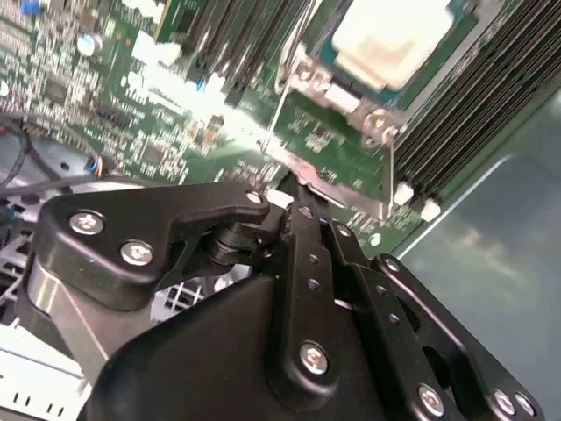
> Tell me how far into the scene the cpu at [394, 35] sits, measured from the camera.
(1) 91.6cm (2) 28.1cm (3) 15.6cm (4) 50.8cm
3
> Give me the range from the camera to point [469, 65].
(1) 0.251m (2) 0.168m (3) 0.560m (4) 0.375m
2
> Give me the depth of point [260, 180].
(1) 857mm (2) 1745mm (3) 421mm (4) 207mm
4
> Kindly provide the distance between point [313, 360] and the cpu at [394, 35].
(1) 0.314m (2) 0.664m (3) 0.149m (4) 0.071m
3
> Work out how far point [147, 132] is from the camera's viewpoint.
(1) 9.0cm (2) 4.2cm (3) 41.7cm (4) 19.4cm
4
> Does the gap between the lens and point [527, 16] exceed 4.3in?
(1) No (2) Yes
2
